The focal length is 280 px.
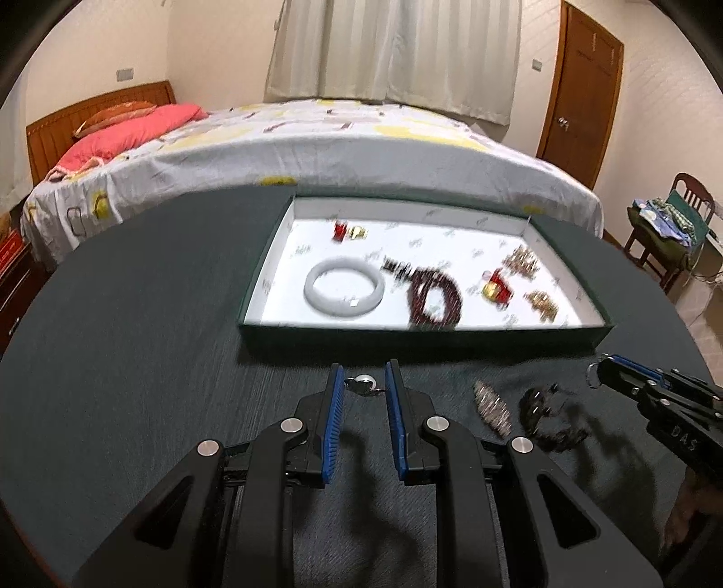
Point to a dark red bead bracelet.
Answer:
[436,302]

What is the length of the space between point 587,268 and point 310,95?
1.847m

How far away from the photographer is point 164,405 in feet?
0.485

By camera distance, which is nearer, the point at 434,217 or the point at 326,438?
the point at 326,438

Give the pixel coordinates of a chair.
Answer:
[654, 238]

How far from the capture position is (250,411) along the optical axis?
15.8cm

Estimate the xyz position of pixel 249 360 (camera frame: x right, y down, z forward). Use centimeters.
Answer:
(-8.4, 4.2, 18.5)

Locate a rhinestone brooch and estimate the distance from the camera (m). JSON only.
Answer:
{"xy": [492, 408], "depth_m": 0.163}

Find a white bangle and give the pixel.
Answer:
[344, 289]

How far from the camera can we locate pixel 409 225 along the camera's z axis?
1.122ft

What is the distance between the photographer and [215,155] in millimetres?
470

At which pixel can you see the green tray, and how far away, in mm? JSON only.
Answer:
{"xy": [406, 337], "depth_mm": 175}

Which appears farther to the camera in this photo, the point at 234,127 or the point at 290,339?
the point at 234,127

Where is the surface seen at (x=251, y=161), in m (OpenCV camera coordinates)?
(-0.234, -0.291, 0.482)

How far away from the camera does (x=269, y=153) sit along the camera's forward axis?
479mm

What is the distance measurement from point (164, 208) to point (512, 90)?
2153mm

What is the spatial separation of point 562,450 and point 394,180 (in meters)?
0.515

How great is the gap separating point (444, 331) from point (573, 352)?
155 mm

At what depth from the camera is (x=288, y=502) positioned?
2.00 inches

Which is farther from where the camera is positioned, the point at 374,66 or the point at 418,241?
the point at 374,66

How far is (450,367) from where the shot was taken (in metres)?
0.189

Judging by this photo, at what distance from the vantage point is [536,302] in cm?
24.8
